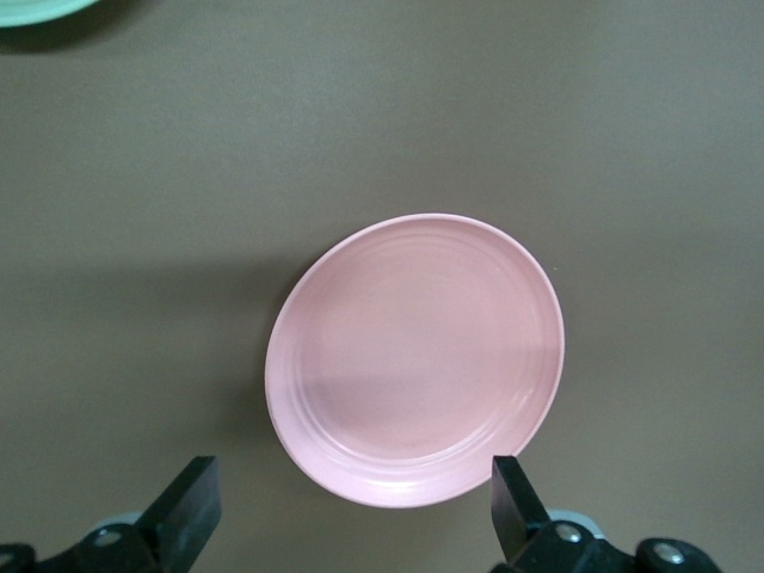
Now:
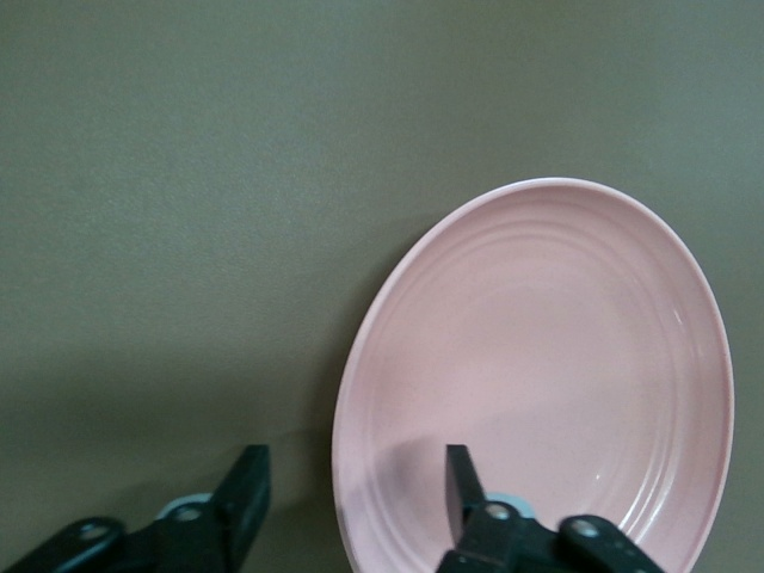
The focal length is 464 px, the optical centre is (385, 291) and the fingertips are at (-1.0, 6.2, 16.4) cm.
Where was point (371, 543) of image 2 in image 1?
[296, 424]
